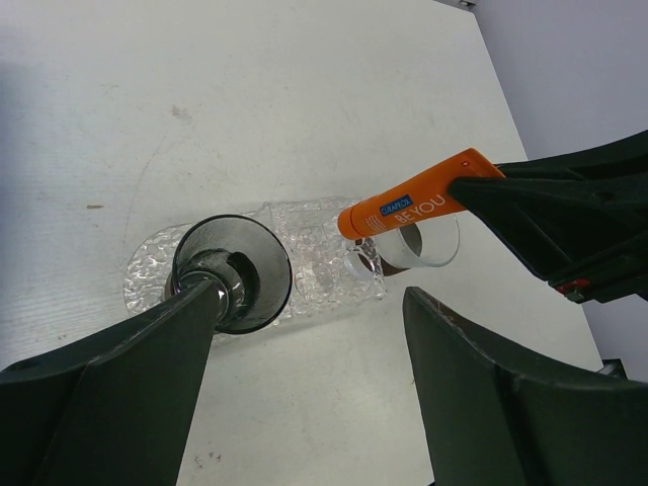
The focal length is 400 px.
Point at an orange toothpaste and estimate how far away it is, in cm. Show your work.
Location: (421, 197)
Edges: (410, 179), (428, 216)
Apparent size = √((428 - 410)² + (216 - 179)²) = 41 px
Actual size ≈ 2.8 cm
Distance = focal length × actual size / apparent size = 400 × 2.8 / 41 = 27.3 cm
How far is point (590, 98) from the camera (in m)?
0.666
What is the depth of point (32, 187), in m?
0.317
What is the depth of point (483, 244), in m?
0.591
